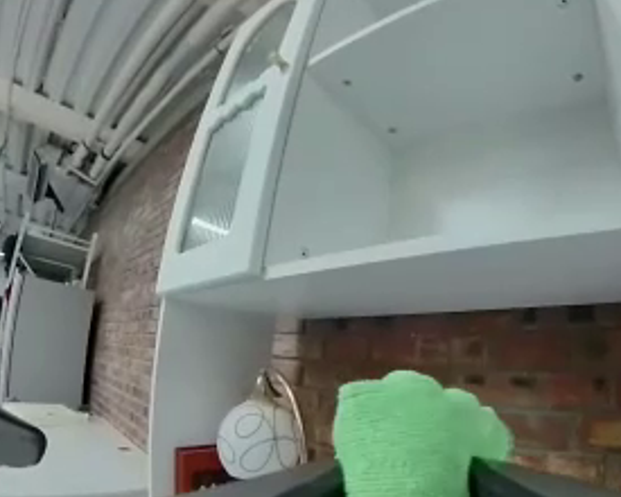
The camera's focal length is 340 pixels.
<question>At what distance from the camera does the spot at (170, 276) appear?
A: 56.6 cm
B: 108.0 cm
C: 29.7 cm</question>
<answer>A: 56.6 cm</answer>
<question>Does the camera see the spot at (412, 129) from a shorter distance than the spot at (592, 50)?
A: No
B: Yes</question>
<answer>A: No</answer>
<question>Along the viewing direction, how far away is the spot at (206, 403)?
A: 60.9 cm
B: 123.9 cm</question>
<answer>A: 60.9 cm</answer>
